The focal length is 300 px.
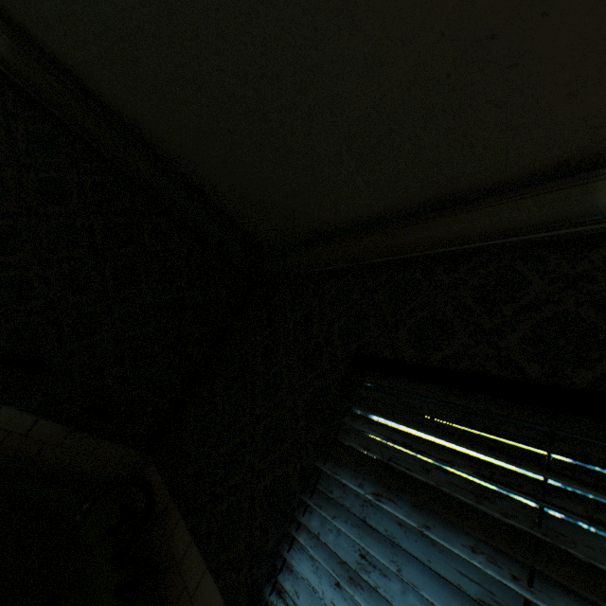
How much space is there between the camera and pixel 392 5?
1.02 meters

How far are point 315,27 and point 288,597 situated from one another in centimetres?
220

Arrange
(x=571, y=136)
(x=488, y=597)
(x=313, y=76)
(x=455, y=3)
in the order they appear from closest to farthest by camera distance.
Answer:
(x=488, y=597)
(x=455, y=3)
(x=571, y=136)
(x=313, y=76)

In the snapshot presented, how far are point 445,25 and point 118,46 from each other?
67.6 inches

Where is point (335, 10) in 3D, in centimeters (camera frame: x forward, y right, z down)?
(110, 12, -106)

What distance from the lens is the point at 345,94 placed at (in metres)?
1.34

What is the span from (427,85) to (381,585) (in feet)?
5.81

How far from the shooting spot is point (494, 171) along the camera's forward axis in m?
1.33

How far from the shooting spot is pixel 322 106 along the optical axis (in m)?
1.44

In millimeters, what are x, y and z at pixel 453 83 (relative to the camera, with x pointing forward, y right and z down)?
(1130, 560, -817)

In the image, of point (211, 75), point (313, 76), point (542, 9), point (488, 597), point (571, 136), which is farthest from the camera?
point (211, 75)

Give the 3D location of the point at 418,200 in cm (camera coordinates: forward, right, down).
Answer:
(165, 63, -56)

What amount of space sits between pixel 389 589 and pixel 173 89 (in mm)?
2512

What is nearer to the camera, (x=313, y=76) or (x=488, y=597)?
(x=488, y=597)

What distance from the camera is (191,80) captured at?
1.66m

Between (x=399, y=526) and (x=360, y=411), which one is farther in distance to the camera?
(x=360, y=411)

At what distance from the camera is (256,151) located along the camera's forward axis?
1891 mm

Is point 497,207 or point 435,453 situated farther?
point 497,207

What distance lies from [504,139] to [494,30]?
1.25 ft

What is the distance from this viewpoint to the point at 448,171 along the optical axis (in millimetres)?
1431

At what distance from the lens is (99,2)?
1505mm

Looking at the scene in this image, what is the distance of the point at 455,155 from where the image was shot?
4.43 feet

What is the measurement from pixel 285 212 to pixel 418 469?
6.03ft
